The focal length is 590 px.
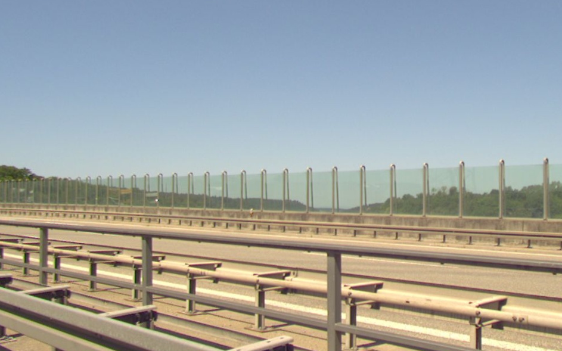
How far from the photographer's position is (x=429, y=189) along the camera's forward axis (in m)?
27.5

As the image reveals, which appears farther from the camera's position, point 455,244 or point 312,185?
point 312,185

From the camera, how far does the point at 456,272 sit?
1473 cm

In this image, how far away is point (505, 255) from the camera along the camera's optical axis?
2156 cm

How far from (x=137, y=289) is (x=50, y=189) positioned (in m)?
54.0

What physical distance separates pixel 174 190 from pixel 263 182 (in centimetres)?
982

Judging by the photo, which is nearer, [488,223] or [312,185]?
[488,223]

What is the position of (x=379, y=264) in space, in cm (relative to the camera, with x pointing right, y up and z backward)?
(281, -246, -1664)

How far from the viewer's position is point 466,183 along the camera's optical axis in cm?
2604

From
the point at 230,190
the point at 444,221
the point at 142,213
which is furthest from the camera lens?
the point at 142,213

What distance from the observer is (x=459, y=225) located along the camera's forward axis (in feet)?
85.4

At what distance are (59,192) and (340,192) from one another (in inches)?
1423

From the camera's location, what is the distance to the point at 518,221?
78.8 feet

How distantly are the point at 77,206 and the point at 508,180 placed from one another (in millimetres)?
41942

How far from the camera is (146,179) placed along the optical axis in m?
47.1

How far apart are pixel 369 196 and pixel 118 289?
860 inches

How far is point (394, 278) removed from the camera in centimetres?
1358

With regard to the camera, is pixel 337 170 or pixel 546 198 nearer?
pixel 546 198

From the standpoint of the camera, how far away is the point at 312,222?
109ft

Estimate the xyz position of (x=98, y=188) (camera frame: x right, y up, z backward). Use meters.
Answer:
(-15.43, -1.06, -52.96)

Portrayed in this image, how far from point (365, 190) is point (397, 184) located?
7.09 ft

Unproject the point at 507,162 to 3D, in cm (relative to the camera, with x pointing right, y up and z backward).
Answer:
(974, 53, -2462)

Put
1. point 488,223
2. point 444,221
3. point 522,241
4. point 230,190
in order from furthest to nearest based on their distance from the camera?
1. point 230,190
2. point 444,221
3. point 488,223
4. point 522,241
